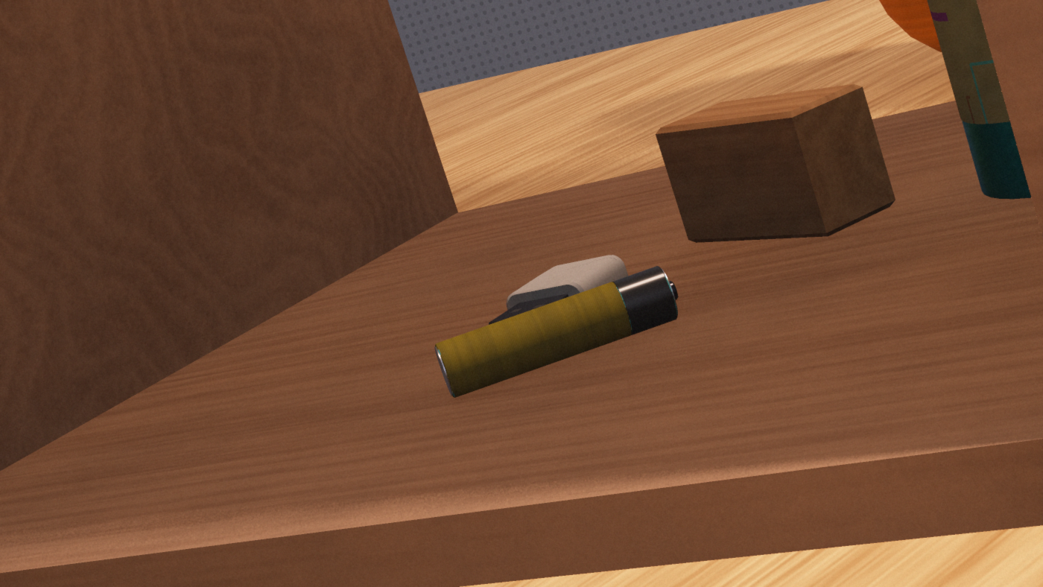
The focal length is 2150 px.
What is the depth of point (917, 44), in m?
0.74
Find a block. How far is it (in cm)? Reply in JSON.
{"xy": [777, 166], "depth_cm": 42.8}
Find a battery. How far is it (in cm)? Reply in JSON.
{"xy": [556, 331], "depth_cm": 38.9}
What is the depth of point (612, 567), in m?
0.31
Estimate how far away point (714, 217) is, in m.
0.45
